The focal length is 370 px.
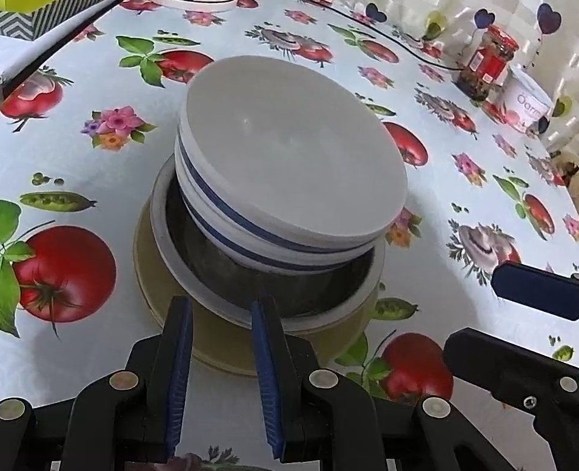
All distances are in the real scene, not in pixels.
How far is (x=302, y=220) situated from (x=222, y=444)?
0.425 feet

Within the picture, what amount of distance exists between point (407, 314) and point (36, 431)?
0.823ft

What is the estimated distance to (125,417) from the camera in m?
0.068

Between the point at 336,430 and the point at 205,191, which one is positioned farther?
the point at 205,191

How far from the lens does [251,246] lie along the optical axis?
0.471 feet

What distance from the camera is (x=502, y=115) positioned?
59.4 cm

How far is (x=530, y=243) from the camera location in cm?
38.8

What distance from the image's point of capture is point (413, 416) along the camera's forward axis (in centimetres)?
7.5

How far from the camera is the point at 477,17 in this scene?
0.551 meters

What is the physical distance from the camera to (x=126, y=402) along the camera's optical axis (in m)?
0.069

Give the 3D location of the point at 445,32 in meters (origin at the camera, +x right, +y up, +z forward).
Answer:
(0.328, 0.385, 0.614)

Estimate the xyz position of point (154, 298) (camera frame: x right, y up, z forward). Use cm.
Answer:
(-6.7, -3.2, 17.6)

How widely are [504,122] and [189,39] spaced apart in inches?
21.92

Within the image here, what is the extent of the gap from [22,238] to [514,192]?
1.776 ft

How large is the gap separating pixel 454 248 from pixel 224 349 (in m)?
0.242

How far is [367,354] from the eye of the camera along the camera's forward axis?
23.7 cm

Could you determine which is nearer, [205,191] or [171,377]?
[171,377]

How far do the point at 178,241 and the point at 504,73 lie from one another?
68.6 centimetres

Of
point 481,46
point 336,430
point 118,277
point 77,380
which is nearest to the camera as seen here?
point 336,430

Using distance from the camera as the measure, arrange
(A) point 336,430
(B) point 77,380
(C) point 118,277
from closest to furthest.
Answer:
1. (A) point 336,430
2. (B) point 77,380
3. (C) point 118,277

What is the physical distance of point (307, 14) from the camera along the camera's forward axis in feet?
1.791

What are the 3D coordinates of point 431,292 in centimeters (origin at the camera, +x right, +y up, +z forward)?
(11.6, -4.7, 28.6)

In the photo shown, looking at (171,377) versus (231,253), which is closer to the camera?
(171,377)
